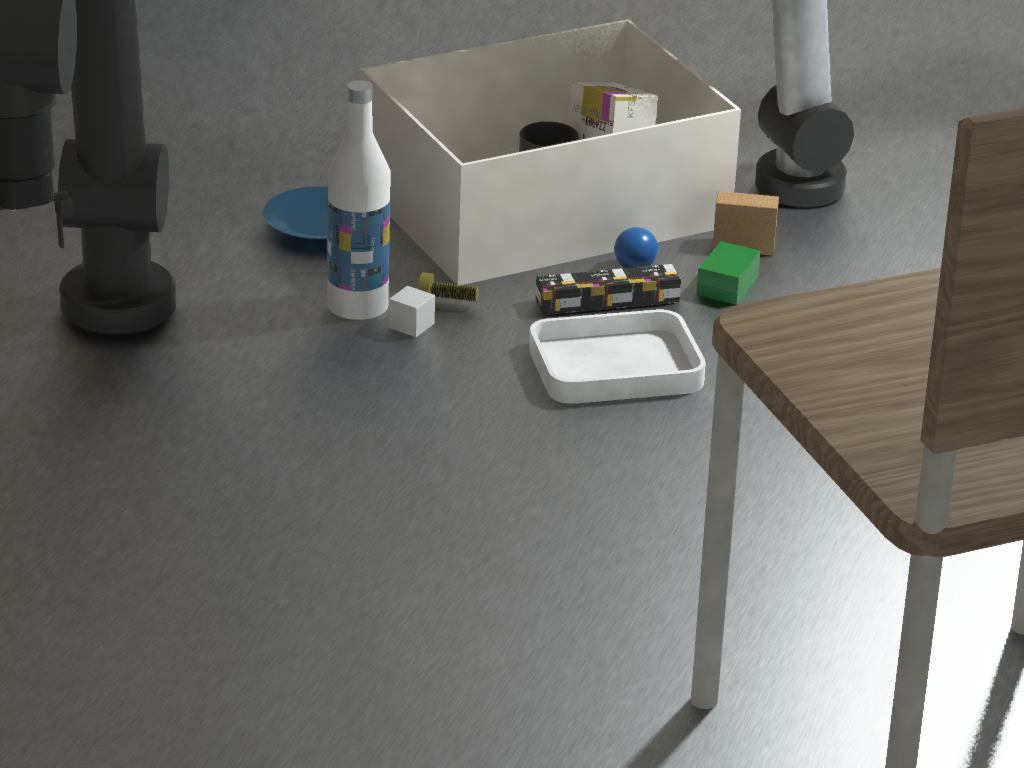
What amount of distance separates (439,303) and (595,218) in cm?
24.3

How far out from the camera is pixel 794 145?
4.106 metres

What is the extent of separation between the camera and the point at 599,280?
3.903m

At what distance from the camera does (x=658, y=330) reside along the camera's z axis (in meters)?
3.864

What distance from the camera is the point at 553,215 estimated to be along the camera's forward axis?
13.012ft

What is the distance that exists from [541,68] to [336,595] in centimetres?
109.9

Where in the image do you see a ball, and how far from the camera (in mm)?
(636, 248), 3960 mm

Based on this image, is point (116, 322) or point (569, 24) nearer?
point (116, 322)

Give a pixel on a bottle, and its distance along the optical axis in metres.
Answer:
[358, 216], 3.794 metres

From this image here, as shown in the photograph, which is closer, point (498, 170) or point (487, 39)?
point (498, 170)

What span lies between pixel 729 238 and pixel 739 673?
0.917m

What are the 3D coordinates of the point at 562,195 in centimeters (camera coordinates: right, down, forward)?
(6.4, -23.8, 395.7)

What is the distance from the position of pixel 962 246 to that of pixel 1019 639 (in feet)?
3.012

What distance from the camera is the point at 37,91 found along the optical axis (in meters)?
3.138

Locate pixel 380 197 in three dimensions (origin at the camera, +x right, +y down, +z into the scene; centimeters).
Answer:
(-15.9, -22.6, 379.4)

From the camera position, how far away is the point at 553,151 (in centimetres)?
391.7

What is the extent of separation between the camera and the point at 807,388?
287.1 cm

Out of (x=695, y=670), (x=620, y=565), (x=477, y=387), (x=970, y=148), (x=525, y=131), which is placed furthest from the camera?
(x=525, y=131)

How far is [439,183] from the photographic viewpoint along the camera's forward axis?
3.934 m
